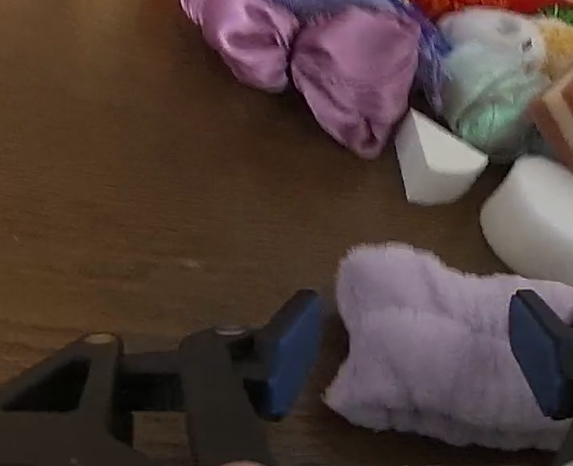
Q: Would you say the spot at pixel x=294, y=269 or the spot at pixel x=12, y=356 is farther from the camera?
Options: the spot at pixel x=12, y=356 | the spot at pixel x=294, y=269
A: the spot at pixel x=294, y=269
Q: which is nearer, the spot at pixel x=358, y=195 or the spot at pixel x=378, y=400
Options: the spot at pixel x=358, y=195 | the spot at pixel x=378, y=400
A: the spot at pixel x=378, y=400
Q: Does the camera see the spot at pixel x=125, y=279 at a greater distance than the spot at pixel x=481, y=5?
Options: Yes | No
A: No
Q: The spot at pixel x=325, y=287 and the spot at pixel x=358, y=195: distance?
Options: 0.039 metres | 0.056 metres
A: 0.056 metres
Q: The spot at pixel x=378, y=400 from the spot at pixel x=481, y=5, distance?
Options: 0.586 metres | 0.318 metres
A: 0.318 metres
Q: I want to know how far the spot at pixel x=325, y=287 is from the camera.
Options: 0.211 metres | 0.322 metres
A: 0.211 metres
